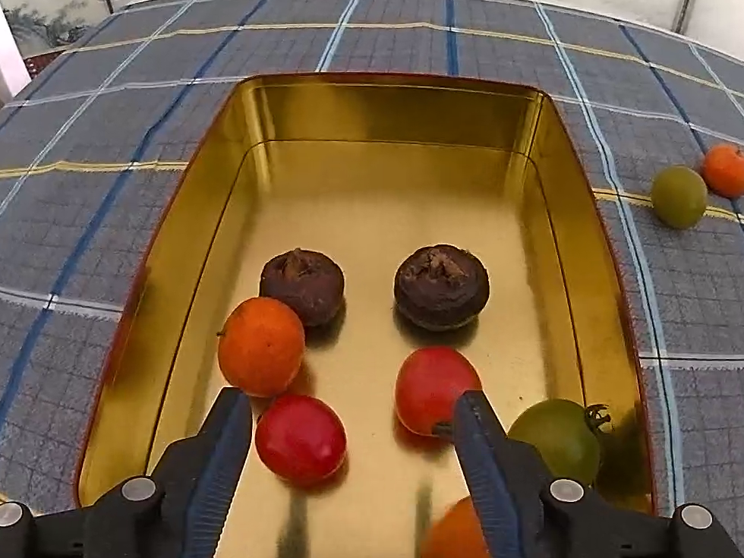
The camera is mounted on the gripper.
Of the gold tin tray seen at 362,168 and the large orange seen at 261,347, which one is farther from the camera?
The farther one is the gold tin tray.
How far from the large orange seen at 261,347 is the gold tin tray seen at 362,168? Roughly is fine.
Around 14 cm, point to point.
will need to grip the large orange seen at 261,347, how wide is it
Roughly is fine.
My estimate is 3 cm.
